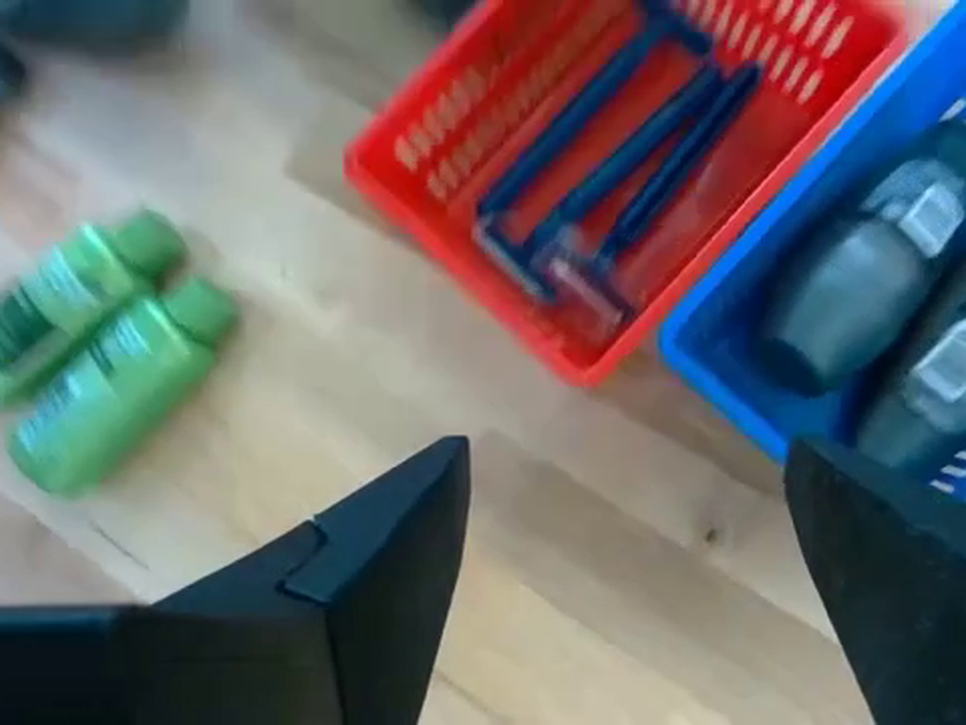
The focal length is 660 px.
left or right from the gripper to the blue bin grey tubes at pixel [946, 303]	Right.
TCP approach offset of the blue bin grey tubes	11 cm.
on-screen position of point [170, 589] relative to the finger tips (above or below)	Below.
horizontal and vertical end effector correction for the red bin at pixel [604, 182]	Left 0 cm and up 3 cm.
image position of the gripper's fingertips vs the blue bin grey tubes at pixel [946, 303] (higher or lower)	Lower.
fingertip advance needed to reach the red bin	16 cm.
